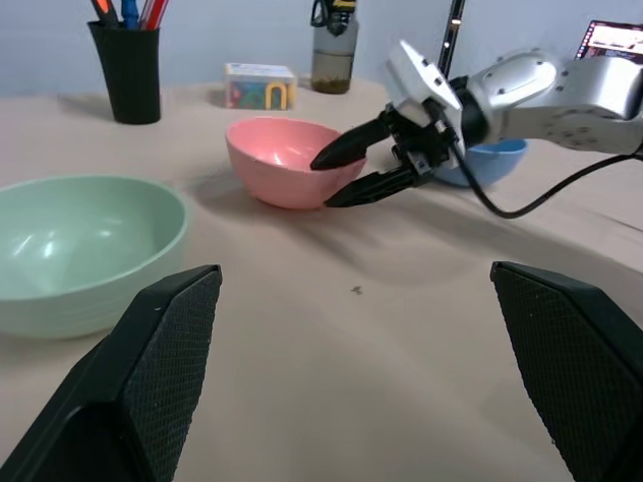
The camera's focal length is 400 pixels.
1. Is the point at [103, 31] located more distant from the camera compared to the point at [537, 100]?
yep
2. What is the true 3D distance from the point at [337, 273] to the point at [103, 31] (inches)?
16.4 inches
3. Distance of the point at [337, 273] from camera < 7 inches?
nope
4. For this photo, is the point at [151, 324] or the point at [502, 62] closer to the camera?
the point at [151, 324]
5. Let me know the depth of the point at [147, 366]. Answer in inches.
2.4 inches
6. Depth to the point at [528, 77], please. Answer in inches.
11.7 inches
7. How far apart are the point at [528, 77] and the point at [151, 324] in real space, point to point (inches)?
12.7 inches
